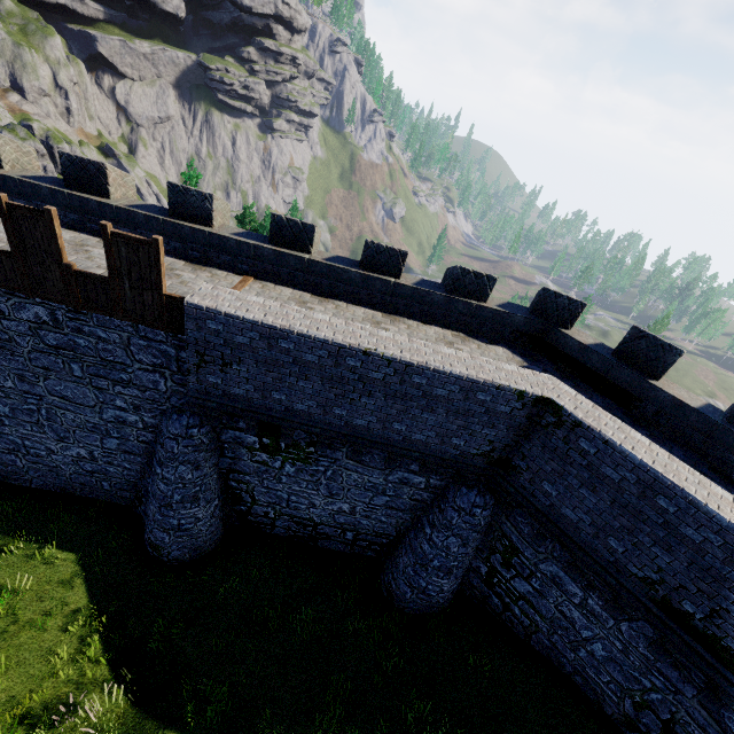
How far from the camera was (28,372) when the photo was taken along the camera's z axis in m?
9.75

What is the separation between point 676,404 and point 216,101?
93755 mm

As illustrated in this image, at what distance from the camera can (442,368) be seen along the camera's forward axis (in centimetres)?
798

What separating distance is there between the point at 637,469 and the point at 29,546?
16.0 m

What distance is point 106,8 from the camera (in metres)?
63.4

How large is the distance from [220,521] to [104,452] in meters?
4.16

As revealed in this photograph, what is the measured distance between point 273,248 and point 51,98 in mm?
75692

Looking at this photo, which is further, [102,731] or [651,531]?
[102,731]

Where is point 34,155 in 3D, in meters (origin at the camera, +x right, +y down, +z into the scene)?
(-10.20, -6.50, 11.27)

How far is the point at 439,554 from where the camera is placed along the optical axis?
10758 mm

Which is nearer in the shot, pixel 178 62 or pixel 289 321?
pixel 289 321

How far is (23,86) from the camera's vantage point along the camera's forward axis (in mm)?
54562

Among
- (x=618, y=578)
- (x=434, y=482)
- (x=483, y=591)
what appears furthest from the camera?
(x=483, y=591)

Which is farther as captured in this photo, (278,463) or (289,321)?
(278,463)

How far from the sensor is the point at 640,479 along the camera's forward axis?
7.16 metres

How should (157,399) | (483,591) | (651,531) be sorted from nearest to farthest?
(651,531), (157,399), (483,591)

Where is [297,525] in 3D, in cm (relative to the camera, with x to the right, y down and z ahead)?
(-242, 553, 1278)

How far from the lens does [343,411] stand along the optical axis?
8914 mm

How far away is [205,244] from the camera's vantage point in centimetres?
1097

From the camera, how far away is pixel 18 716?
26.1 feet

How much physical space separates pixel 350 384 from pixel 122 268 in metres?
5.45

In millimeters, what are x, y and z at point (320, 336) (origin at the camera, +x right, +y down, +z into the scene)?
(-988, -646, 7805)

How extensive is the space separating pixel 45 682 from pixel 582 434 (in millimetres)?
13497
